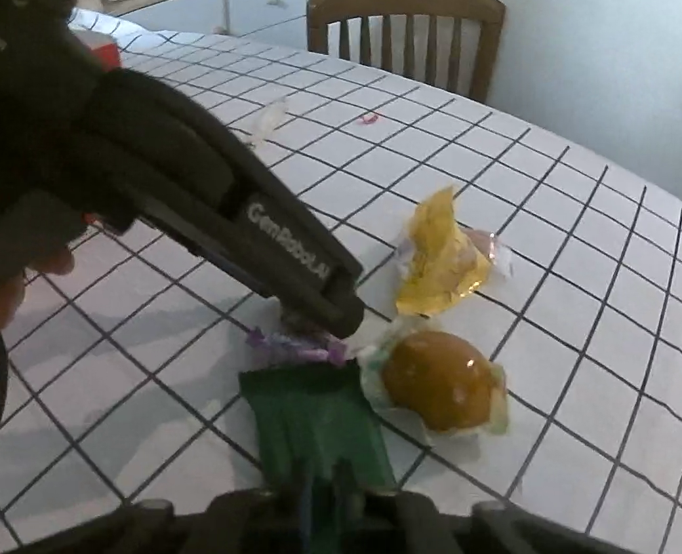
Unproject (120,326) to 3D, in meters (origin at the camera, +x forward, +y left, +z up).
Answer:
(0.226, 0.110, -0.022)

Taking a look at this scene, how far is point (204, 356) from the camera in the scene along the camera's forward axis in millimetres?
214

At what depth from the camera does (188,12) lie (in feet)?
2.69

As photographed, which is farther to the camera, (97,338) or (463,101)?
(463,101)

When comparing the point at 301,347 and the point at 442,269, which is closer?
the point at 301,347

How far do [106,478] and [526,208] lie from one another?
293mm

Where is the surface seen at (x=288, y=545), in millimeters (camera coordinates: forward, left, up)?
(80, 10, -49)

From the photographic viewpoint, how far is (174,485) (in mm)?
169

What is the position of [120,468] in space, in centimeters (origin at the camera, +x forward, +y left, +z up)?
(17.2, 9.0, -7.5)

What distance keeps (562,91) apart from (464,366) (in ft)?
3.21

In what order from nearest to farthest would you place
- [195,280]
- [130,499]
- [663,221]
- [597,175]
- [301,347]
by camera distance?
[130,499] → [301,347] → [195,280] → [663,221] → [597,175]

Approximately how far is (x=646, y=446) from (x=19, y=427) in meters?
0.29

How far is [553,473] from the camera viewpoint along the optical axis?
0.18 metres

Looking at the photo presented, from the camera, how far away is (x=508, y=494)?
172 millimetres

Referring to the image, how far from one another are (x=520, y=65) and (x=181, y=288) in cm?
98.4

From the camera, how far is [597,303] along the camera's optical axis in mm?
253

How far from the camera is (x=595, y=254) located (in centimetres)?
28.5

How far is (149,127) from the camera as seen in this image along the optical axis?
0.10 metres

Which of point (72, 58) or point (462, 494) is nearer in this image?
point (72, 58)

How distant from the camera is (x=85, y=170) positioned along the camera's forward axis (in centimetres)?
9.6

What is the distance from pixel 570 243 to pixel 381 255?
4.98 inches

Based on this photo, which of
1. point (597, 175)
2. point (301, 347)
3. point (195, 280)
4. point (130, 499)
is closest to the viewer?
point (130, 499)

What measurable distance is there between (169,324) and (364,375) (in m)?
0.10
